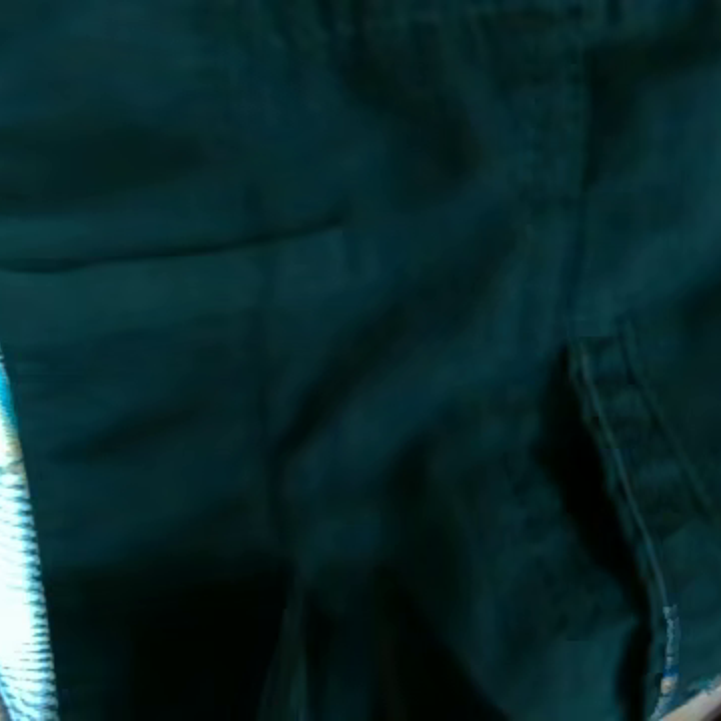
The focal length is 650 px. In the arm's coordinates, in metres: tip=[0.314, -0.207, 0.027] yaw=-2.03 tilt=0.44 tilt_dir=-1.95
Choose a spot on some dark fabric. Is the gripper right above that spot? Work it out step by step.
Dark fabric: at (483, 281)
Going straight down, the gripper lands at: (264, 474)
Offset right in the image ≈ 0.051 m
Offset up in the image ≈ 0.031 m
Image right, in the arm's axes = (cos(yaw), sin(yaw)) = (cos(-2.03), sin(-2.03)) = (-0.443, -0.896)
Image up, in the arm's axes = (-sin(yaw), cos(yaw)) = (0.896, -0.443)
Move = offset right * image right + offset up * image up = 0.051 * (-0.443, -0.896) + 0.031 * (0.896, -0.443) = (0.005, -0.059) m
Target = tip + move = (0.314, -0.207) + (0.005, -0.059) = (0.319, -0.266) m
Length of the move = sqrt(0.005^2 + (-0.059)^2) = 0.059 m
Lined up (within 0.02 m)? 0.059 >= 0.02, so no
